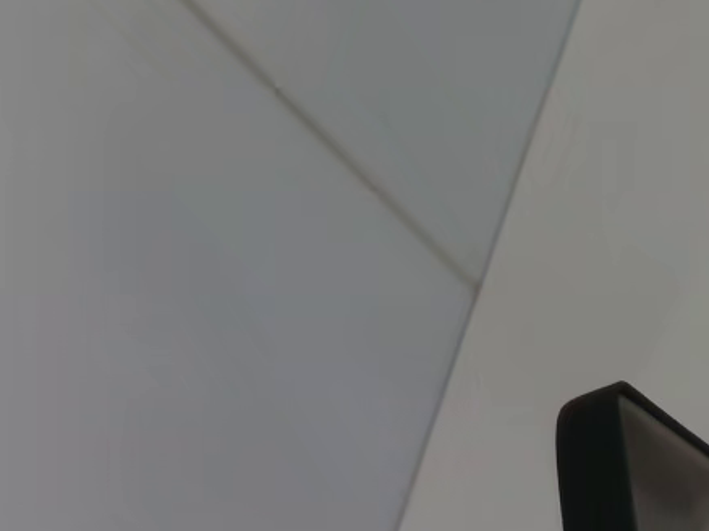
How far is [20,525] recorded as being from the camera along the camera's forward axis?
0.326m

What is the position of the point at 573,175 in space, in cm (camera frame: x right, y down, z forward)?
(12.1, -5.0, 54.4)

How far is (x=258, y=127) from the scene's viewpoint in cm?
44.0

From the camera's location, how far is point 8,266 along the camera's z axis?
0.349 metres

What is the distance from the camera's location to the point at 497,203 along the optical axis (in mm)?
538

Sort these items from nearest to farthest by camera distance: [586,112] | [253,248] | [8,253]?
[8,253], [253,248], [586,112]

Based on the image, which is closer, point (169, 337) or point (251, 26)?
point (169, 337)

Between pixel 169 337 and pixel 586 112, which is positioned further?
pixel 586 112

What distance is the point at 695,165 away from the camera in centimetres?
46.8

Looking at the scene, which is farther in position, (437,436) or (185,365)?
(437,436)

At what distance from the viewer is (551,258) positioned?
50.2 centimetres

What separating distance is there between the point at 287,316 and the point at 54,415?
0.362ft

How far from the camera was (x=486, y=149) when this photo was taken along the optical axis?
0.543 meters

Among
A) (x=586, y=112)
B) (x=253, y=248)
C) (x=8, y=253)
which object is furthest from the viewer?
(x=586, y=112)

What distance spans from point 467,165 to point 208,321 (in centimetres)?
19.5

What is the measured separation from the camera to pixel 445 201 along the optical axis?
507mm

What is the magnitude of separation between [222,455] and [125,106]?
0.475 ft

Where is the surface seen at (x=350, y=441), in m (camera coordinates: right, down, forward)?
(-0.002, 0.075, 0.421)

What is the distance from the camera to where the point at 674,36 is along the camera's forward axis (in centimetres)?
57.5

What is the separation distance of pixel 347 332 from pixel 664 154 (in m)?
0.188

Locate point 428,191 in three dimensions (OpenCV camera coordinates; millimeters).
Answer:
(37, -38, 501)

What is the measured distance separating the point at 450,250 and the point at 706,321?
0.478ft

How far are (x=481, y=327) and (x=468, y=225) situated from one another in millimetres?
55
